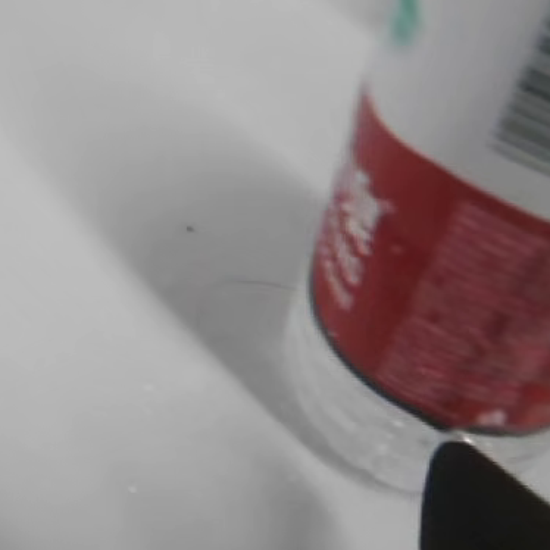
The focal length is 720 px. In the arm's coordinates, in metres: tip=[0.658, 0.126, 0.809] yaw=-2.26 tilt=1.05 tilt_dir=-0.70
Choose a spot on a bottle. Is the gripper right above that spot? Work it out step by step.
Bottle: pixel (478, 293)
Where the gripper would land: (194, 546)
Error right in the image ≈ 0.039 m
Error up in the image ≈ 0.013 m
Image right, in the arm's axes = (cos(yaw), sin(yaw)) = (cos(-2.26), sin(-2.26)) = (-0.636, -0.772)
Image up, in the arm's axes = (-sin(yaw), cos(yaw)) = (0.772, -0.636)
Move = error right × image right + error up × image up = 0.039 × (-0.636, -0.772) + 0.013 × (0.772, -0.636) = (-0.015, -0.038) m
Target = tip + move = (0.658, 0.126) + (-0.015, -0.038) = (0.643, 0.088) m
Length of the move = √((-0.015)² + (-0.038)²) = 0.041 m
Lined up (within 0.02 m)? 0.041 ≥ 0.02, so no
